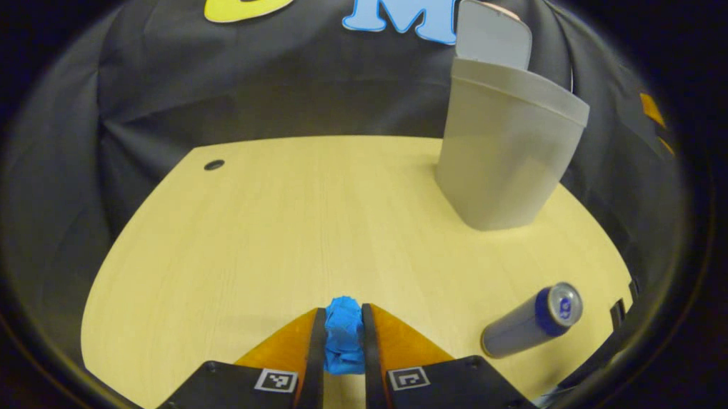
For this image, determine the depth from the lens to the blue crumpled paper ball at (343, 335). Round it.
~4 in
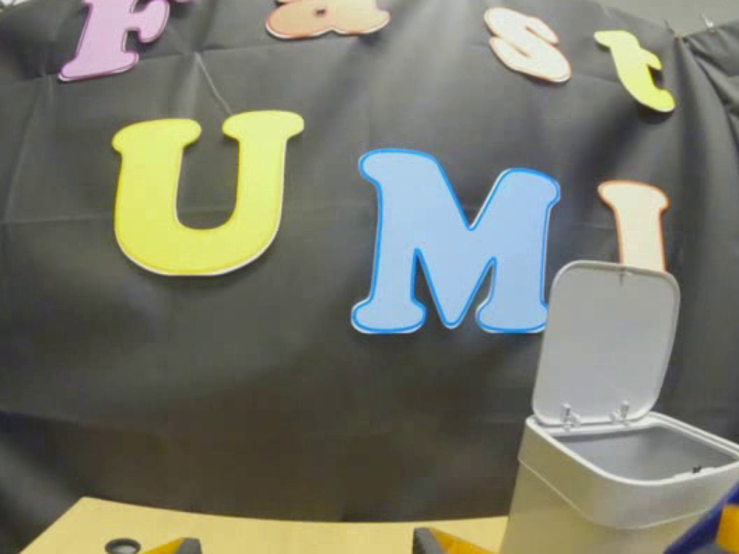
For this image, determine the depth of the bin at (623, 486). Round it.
~12 in
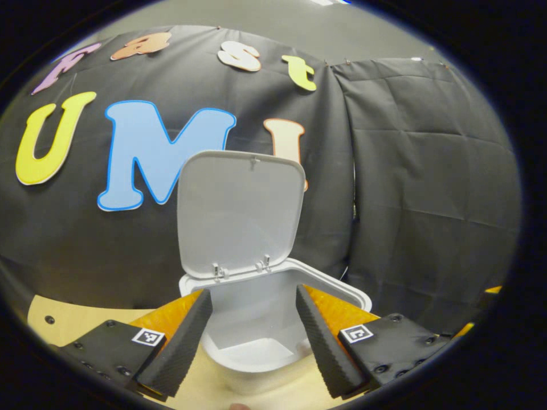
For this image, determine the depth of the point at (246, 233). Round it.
~13 in
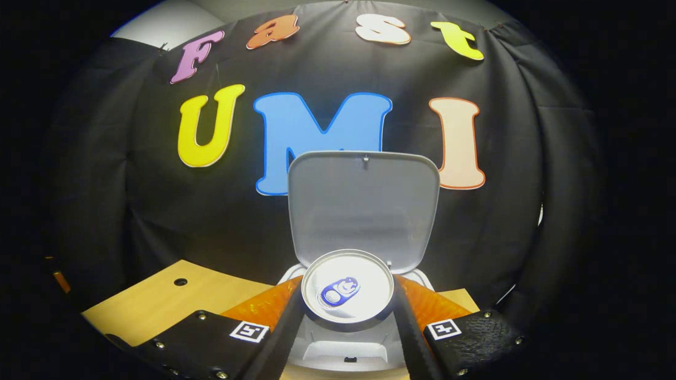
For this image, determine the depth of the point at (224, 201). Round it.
~20 in
